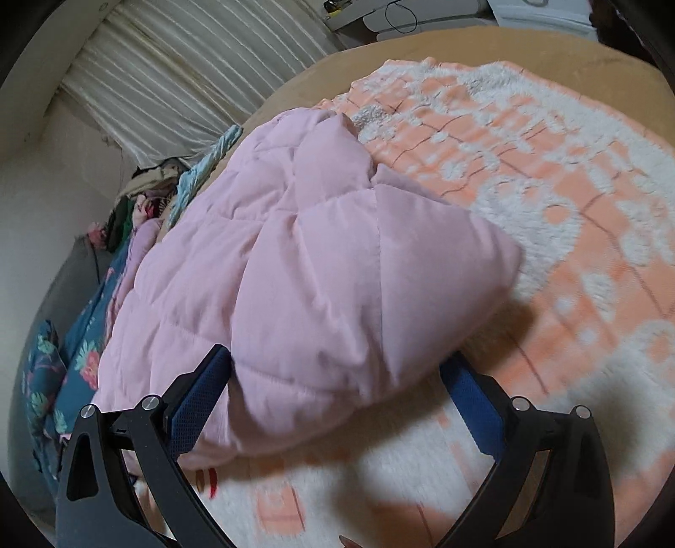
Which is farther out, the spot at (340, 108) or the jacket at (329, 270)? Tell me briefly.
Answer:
That's the spot at (340, 108).
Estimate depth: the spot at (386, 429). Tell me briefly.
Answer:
Maybe 4.7 inches.
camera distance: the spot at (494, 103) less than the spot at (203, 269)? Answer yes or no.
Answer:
no
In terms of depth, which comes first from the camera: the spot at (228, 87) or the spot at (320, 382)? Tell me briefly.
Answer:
the spot at (320, 382)
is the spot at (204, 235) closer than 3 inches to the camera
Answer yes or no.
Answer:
no
